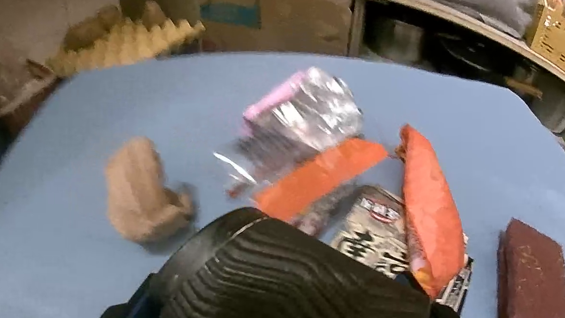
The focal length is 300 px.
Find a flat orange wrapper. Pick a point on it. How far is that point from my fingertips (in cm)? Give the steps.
Where the fingertips would meet: pixel (276, 267), depth ≈ 13.1 cm
Flat orange wrapper: pixel (320, 177), depth ≈ 14.7 cm
Forward = object depth − fingertip depth = 14.7 − 13.1 = 1.6 cm
Right of the fingertips ≈ 2.2 cm
Down from the fingertips ≈ -4.1 cm
Total distance = √(forward² + right² + down²) = √(1.6² + 2.2² + (-4.1)²) = 4.9 cm
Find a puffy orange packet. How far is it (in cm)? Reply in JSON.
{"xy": [429, 211], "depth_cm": 16.4}
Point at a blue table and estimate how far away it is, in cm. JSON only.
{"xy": [37, 259], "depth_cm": 15.6}
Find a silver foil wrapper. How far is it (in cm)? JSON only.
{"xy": [306, 110], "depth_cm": 18.0}
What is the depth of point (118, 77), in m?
0.314
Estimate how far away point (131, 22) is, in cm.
62.0
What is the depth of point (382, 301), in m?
0.077
